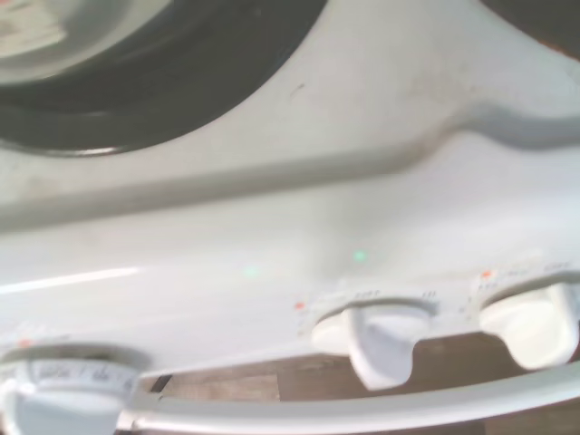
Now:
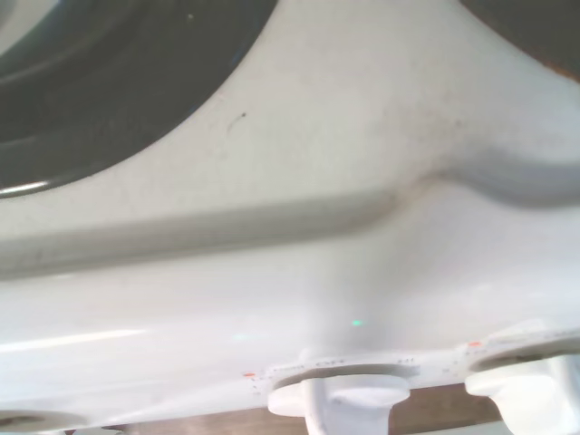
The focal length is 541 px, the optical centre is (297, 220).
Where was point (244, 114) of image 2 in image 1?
[302, 86]
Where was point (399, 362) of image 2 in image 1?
[423, 295]
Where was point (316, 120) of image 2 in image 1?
[358, 88]
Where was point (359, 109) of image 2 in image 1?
[392, 78]
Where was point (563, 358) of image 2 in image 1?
[560, 286]
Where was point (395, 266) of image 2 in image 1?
[425, 200]
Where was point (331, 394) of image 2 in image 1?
[367, 321]
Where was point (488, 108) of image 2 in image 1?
[495, 76]
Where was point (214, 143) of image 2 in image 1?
[276, 108]
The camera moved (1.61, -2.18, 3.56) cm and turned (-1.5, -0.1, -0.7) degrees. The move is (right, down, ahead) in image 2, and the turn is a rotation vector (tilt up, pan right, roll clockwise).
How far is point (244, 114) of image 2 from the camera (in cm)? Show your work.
In image 1: (302, 86)
Lens distortion: small
With the camera's turn undone = (302, 86) rotated by (1.5, 0.1, 0.7) degrees = (305, 71)
Shift in x = 305 − 244 = 61 px
Pixels from centre = 305 − 297 = 8 px
Depth = (focal length × move right − pixels from centre × move ahead) / shift = (541 × 1.61 − 8 × 3.56) / 61 = (871.01 − 28.48) / 61 = 842.53 / 61 = 13.8 cm
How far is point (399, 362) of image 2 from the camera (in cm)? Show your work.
In image 1: (423, 295)
Lens distortion: small
With the camera's turn undone = (423, 295) rotated by (1.5, 0.1, 0.7) degrees = (423, 282)
Shift in y = 282 − 362 = -80 px
Pixels from centre = 282 − 220 = 62 px
Depth = (focal length × move down − pixels from centre × move ahead) / shift = (541 × (-2.18) − 62 × 3.56) / (-80) = (-1179.38 − 220.72) / (-80) = -1400.1 / (-80) = 17.5 cm
